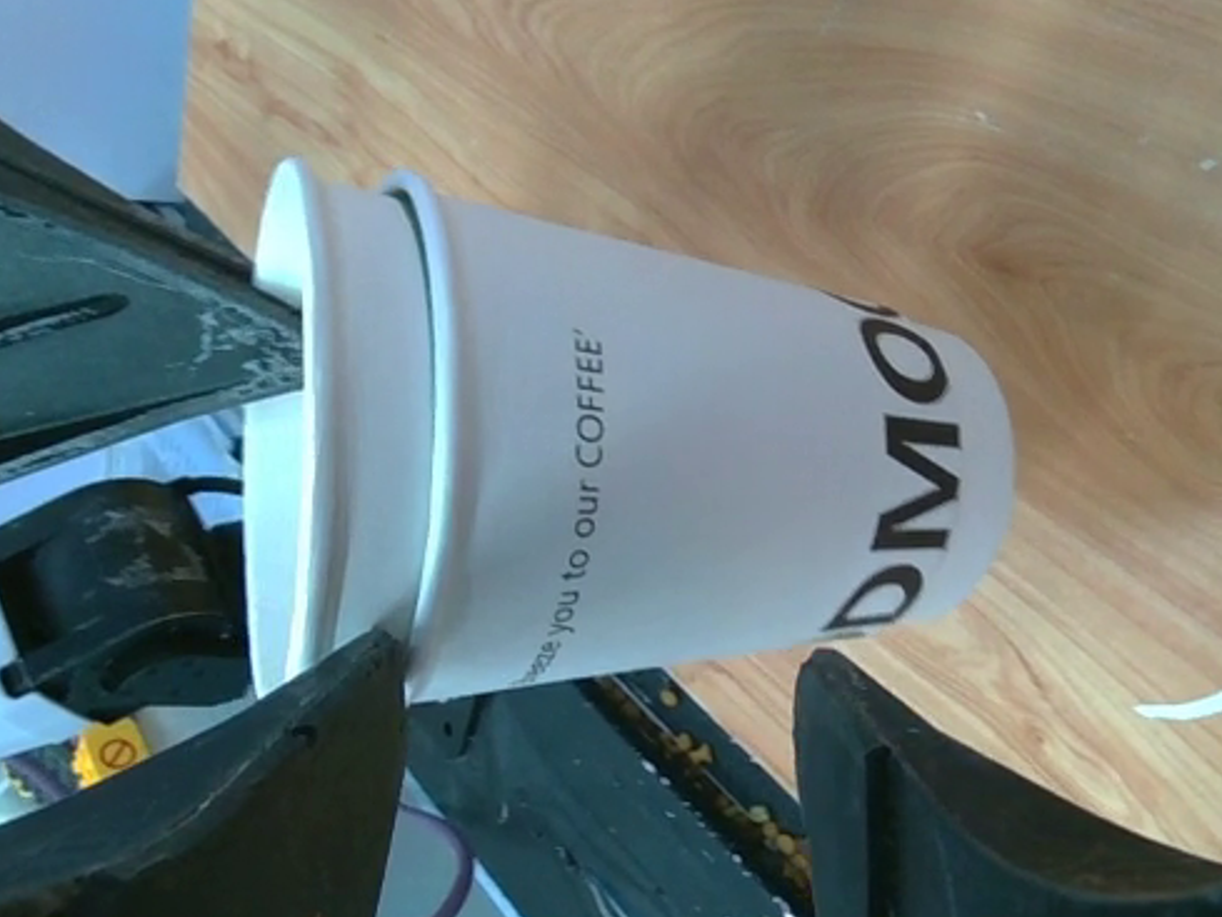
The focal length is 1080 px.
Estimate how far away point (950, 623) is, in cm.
28.5
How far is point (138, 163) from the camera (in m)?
0.632
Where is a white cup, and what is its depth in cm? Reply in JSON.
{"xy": [708, 483], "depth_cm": 16.2}
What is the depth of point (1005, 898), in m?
0.061
